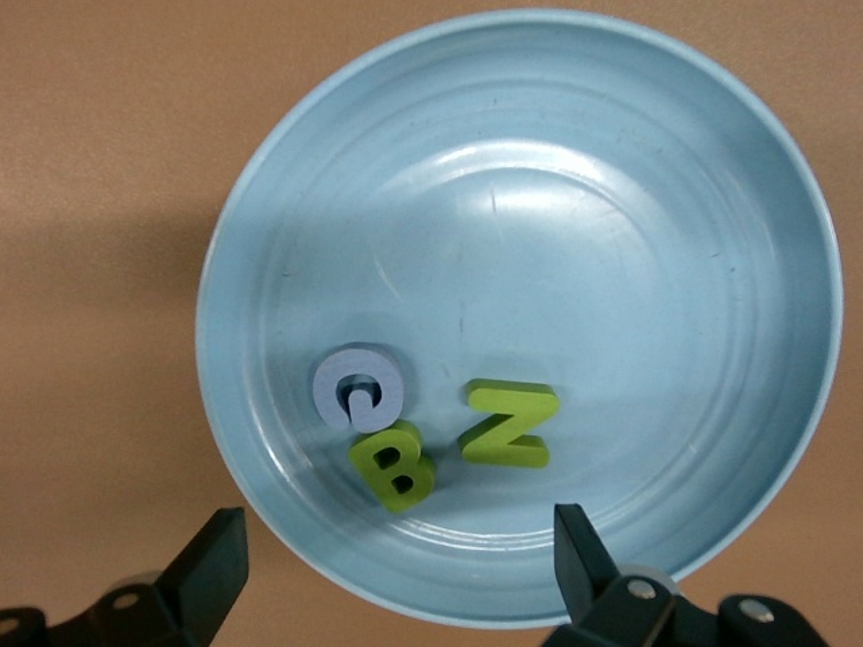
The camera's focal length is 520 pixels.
What does the blue plate measure across, in centimetres? Reply in plain English. It's about 19.4 cm across.
How far is the blue plate from where the picture was taken, in centimetres? Reply in plain English. Estimated at 16.7 cm.
